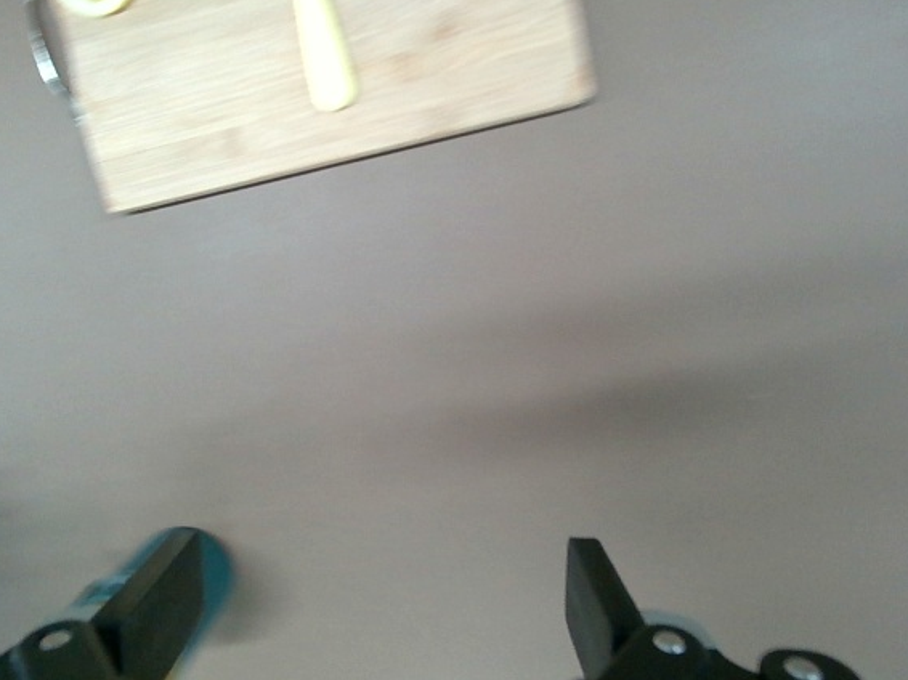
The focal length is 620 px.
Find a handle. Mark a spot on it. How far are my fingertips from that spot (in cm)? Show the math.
Where the fingertips would meet: pixel (391, 550), depth ≈ 16.4 cm
Handle: pixel (323, 42), depth ≈ 39.8 cm
Ahead = object depth - fingertip depth = 39.8 - 16.4 = 23.4 cm
Right of the fingertips ≈ -6.0 cm
Down from the fingertips ≈ -24.2 cm
Straight-line distance = sqrt(ahead^2 + right^2 + down^2) = sqrt(23.4^2 + (-6.0)^2 + (-24.2)^2) = 34.2 cm
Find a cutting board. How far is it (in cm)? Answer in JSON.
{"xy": [466, 29], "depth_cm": 39.6}
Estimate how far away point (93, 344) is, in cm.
46.0
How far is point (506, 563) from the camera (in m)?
0.465
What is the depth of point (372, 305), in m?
0.441
